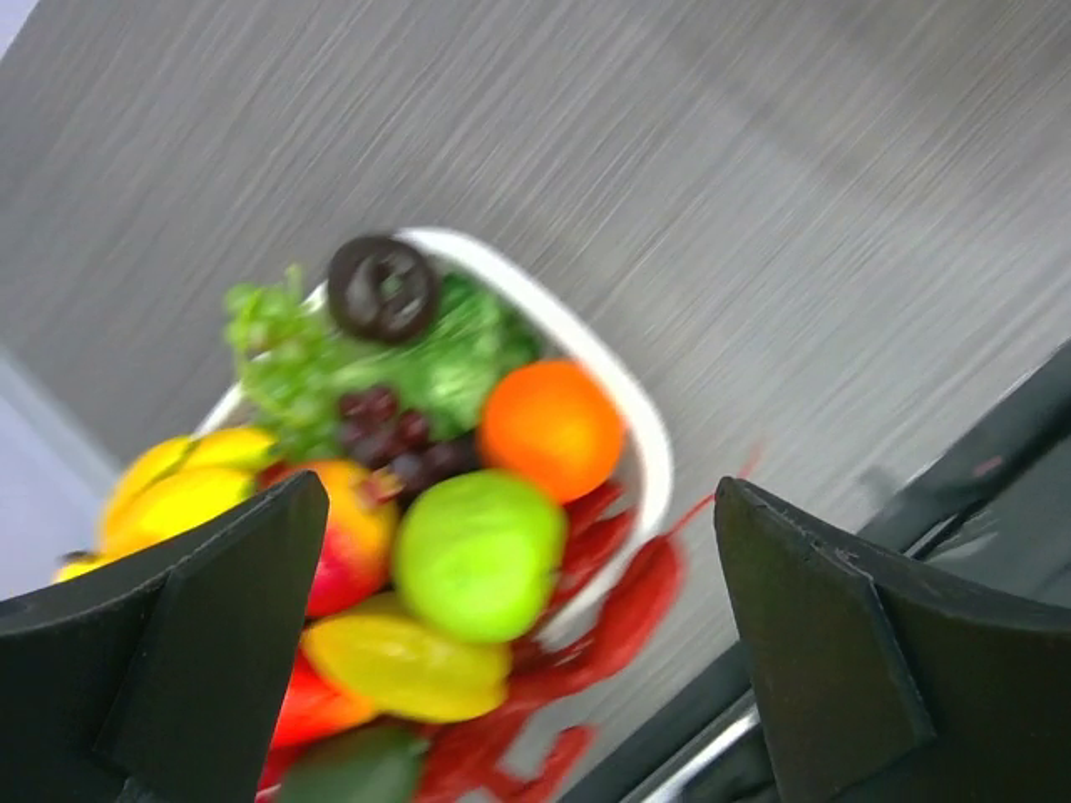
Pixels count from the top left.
The dark round fruit at (385,291) has a width of 5.7 centimeters.
The estimated width of the green apple is 7.3 centimeters.
Of the basket and the green apple, the lower depth value goes to the green apple.
The direct distance between the green apple at (481,539) and the basket at (645,472) works out to 11.7 centimeters.
